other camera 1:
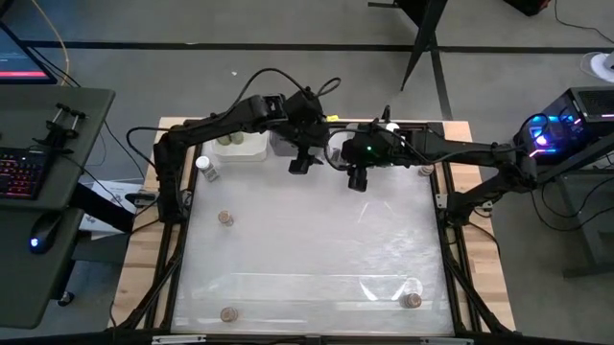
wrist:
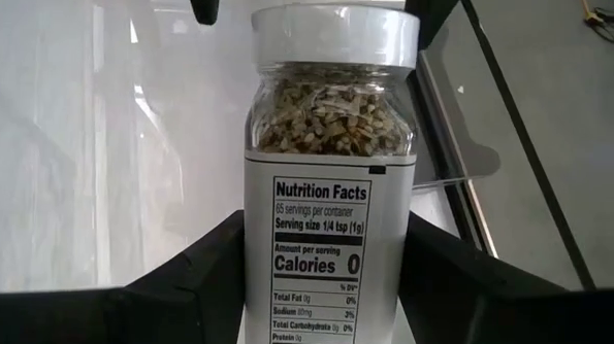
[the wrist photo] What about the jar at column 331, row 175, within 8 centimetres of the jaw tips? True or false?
true
